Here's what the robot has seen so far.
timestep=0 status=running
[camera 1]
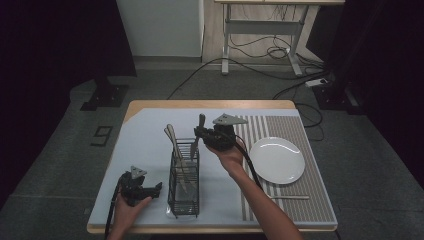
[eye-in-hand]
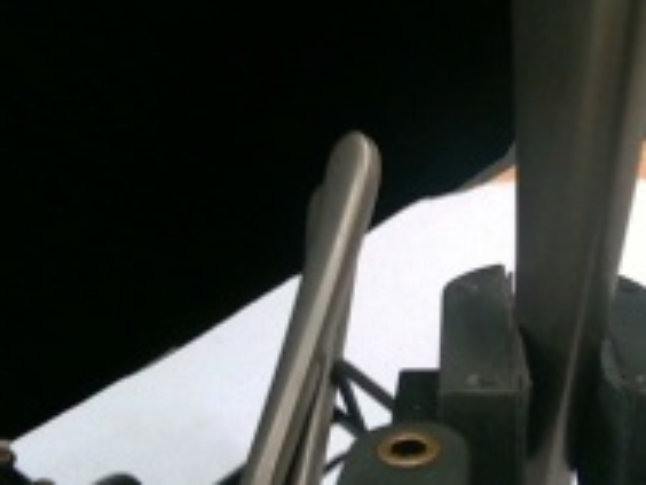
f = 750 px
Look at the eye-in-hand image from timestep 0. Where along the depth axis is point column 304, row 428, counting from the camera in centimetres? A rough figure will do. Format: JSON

{"value_cm": 18}

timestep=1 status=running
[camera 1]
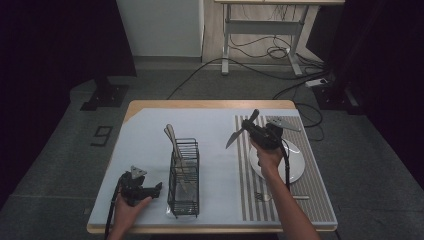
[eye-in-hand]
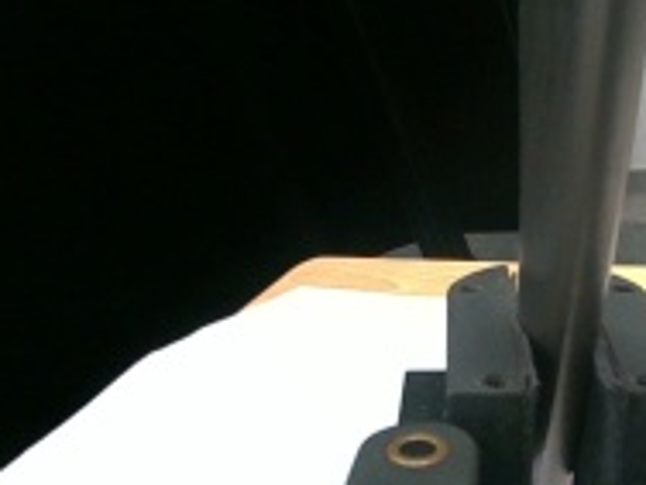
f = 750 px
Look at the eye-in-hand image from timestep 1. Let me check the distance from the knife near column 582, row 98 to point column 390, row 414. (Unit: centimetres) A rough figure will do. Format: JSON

{"value_cm": 36}

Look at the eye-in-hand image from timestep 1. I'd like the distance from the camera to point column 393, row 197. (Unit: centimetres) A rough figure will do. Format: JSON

{"value_cm": 172}

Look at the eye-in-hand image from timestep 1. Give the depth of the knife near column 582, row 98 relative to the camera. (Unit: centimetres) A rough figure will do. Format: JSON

{"value_cm": 7}

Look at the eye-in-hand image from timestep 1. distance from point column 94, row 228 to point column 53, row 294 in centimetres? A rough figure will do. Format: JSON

{"value_cm": 12}

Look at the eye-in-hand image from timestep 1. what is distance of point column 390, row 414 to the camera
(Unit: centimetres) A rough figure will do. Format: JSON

{"value_cm": 41}

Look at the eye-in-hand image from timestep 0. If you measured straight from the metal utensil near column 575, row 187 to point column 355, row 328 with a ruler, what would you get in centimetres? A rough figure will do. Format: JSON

{"value_cm": 36}

